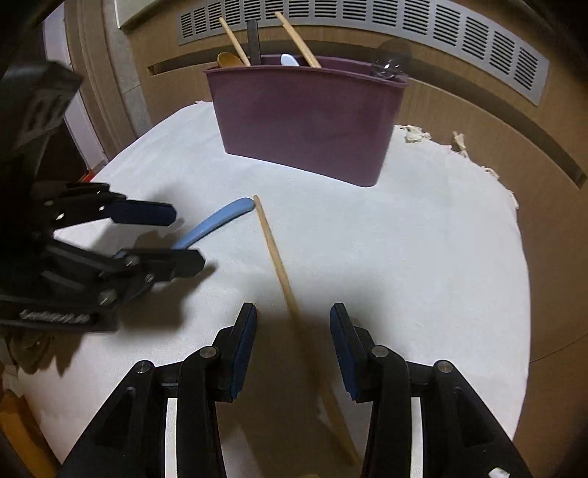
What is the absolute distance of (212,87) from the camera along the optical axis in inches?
6.68

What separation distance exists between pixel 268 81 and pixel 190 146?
156 millimetres

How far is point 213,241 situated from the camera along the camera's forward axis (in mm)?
167

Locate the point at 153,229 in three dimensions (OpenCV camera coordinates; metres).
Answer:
(-0.125, -0.018, 0.176)

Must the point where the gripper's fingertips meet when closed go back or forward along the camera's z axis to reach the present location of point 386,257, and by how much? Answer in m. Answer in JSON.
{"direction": "forward", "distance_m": 0.027}

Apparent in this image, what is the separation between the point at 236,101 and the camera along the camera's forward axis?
0.574 ft

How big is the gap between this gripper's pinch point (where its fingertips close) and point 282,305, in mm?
12

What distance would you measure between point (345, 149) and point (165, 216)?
15.7 centimetres

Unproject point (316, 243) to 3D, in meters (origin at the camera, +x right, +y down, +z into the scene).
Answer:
(0.017, -0.004, 0.164)

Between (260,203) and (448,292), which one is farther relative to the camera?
(260,203)

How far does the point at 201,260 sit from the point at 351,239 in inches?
4.18

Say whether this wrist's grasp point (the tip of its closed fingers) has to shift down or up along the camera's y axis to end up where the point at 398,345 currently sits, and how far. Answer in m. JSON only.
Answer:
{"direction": "down", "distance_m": 0.023}

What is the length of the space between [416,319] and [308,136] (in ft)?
0.55

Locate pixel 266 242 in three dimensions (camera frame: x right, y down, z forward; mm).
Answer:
(-19, -5, 165)

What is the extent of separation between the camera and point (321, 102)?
14.9 cm

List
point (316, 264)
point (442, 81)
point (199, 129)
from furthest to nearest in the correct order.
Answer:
point (199, 129) > point (442, 81) > point (316, 264)

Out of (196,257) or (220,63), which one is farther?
(220,63)

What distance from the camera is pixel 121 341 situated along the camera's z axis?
119mm

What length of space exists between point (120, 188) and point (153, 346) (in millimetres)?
213

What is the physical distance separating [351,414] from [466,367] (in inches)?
3.42

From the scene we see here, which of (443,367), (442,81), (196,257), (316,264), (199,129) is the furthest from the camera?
(199,129)

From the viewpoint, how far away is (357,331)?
9.2 centimetres

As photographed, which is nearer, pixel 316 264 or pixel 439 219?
pixel 316 264

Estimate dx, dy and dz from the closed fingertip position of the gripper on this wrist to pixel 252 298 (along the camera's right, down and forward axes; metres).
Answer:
(-0.027, -0.005, 0.012)

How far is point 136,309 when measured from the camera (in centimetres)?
13.4

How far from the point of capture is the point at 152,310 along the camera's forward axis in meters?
0.13

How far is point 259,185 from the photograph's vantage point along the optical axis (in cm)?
20.2
